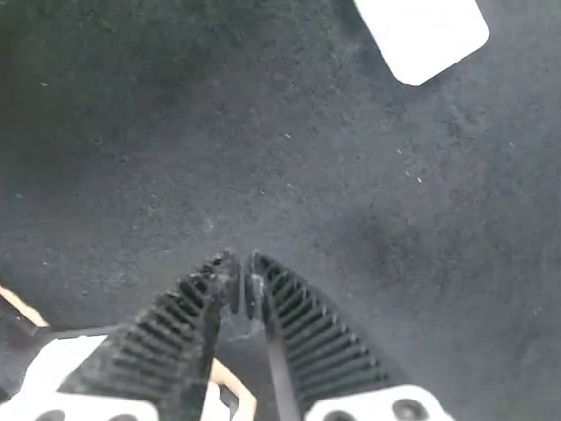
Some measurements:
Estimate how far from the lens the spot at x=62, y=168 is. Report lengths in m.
It's about 0.178 meters away.
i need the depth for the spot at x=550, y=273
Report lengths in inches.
Maybe 8.0 inches.
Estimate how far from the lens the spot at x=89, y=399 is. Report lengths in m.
It's roughly 0.077 meters from the lens.
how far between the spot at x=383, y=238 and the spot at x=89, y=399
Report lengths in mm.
Somewhere around 142 millimeters.
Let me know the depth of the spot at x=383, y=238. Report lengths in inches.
That's 7.6 inches.
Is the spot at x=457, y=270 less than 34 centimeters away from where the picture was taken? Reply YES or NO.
YES
